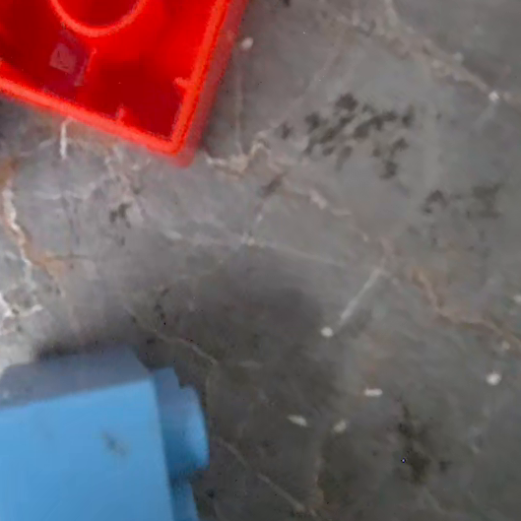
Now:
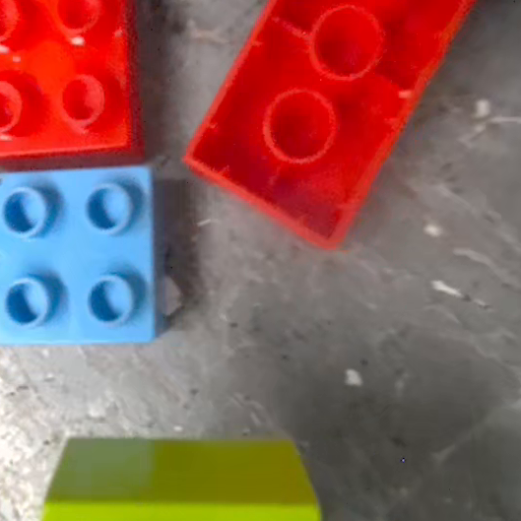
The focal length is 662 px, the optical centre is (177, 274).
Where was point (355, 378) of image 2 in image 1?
out of view
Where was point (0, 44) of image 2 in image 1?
out of view
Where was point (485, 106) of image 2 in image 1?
out of view
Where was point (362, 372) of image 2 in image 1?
out of view
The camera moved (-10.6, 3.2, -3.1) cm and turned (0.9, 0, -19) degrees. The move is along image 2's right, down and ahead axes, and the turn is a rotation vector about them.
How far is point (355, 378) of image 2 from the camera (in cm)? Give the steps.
In image 1: out of view, so can't triangulate
Depth ≈ 14.0 cm
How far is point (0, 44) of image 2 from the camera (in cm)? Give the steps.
In image 1: out of view, so can't triangulate
Depth ≈ 12.5 cm
